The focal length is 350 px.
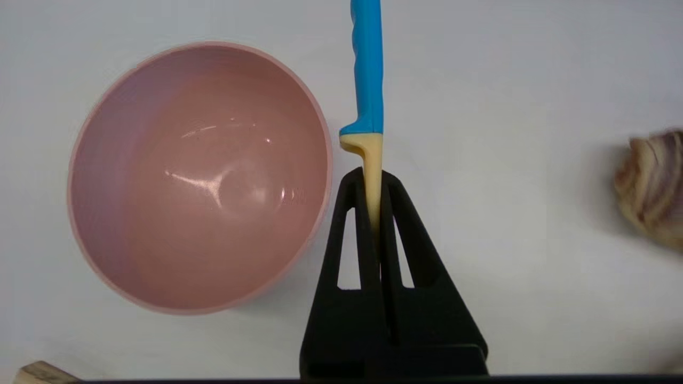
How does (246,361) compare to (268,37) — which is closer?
(246,361)

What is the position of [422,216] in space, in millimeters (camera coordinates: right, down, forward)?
(53, 14, 244)

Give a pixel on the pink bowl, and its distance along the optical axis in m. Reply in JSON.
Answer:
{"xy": [197, 176], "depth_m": 0.245}

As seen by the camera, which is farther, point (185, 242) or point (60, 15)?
point (60, 15)

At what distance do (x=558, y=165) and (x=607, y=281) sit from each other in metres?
0.08

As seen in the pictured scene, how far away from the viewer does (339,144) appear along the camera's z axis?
0.26 m

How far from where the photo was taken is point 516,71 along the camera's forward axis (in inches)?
10.17

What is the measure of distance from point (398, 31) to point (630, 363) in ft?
0.92

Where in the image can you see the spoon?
(370, 101)

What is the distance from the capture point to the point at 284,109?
22.3 centimetres

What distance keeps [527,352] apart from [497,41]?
0.23 m

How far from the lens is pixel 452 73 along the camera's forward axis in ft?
0.86

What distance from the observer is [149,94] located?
0.21 metres

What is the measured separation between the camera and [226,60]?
0.675 ft

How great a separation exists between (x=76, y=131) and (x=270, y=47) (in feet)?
0.57

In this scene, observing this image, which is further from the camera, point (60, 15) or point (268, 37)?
point (60, 15)

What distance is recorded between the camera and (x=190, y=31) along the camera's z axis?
289 millimetres

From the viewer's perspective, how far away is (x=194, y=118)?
0.767ft

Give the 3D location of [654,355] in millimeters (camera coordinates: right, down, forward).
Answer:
(195, 100, 216)
